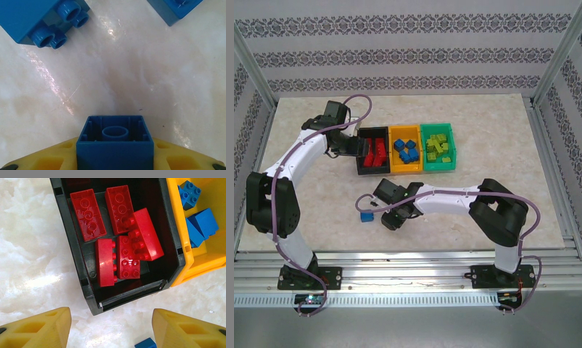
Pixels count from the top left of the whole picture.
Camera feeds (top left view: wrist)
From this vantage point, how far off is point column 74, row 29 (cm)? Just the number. 9.6
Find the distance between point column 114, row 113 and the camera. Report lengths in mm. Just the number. 102
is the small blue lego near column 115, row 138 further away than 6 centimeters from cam Yes
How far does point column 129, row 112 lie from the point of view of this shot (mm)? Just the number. 101
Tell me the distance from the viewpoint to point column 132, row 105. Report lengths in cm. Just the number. 10.0
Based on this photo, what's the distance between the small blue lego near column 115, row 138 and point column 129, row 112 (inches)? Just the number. 1.0
